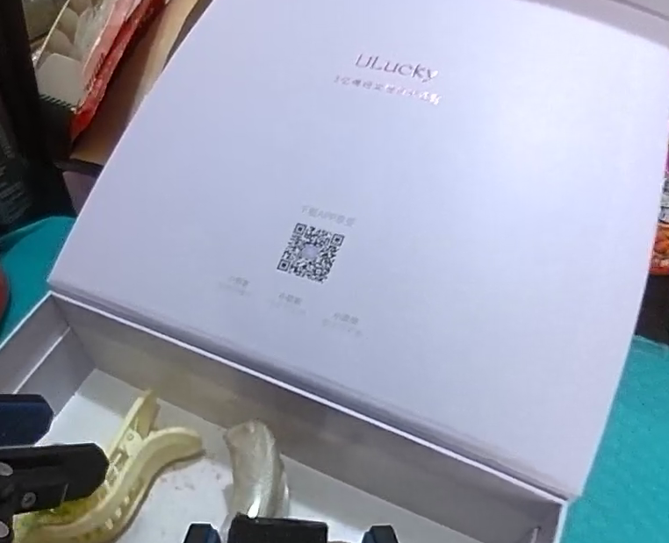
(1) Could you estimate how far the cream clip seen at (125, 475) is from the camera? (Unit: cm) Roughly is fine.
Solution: 18
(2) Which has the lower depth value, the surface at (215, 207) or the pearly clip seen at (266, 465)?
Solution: pearly clip seen at (266, 465)
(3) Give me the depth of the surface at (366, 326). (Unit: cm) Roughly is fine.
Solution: 17
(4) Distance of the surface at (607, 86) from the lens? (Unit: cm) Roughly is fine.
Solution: 19
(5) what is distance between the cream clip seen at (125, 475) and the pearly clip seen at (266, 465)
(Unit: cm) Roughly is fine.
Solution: 6
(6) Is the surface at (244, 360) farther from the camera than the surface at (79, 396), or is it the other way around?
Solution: surface at (79, 396)
